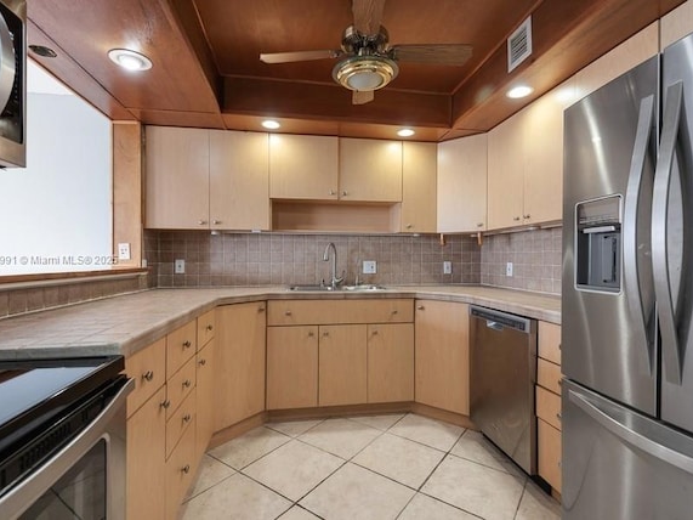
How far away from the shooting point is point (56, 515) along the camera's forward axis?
0.70 meters

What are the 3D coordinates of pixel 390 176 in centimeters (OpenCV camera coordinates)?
(35, -67, 281)

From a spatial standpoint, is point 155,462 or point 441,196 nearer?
point 155,462

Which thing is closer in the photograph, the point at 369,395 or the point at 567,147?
the point at 567,147

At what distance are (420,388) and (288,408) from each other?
0.94 metres

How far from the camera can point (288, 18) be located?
1807mm

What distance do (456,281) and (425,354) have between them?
0.95 metres

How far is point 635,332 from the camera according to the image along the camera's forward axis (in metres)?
0.99

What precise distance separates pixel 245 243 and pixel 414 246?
1.45 metres

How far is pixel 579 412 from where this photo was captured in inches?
48.2

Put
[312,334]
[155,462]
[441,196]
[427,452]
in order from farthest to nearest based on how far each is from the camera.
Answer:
[441,196] → [312,334] → [427,452] → [155,462]

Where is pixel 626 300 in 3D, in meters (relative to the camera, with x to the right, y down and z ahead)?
(0.81, 0.12, 1.01)

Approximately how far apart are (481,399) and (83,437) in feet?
6.59

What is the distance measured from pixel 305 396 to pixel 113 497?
5.15 ft

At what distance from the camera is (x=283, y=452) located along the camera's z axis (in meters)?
2.03

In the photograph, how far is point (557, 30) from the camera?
156 cm

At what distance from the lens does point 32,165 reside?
2010 millimetres

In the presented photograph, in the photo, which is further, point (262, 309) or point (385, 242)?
point (385, 242)

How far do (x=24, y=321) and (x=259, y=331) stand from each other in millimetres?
1230

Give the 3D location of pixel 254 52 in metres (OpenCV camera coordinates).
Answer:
(-0.55, -1.24, 2.10)

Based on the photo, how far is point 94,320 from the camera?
4.30 feet

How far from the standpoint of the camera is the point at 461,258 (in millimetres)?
3162

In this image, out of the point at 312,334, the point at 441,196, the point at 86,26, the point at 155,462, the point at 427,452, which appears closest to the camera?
the point at 155,462
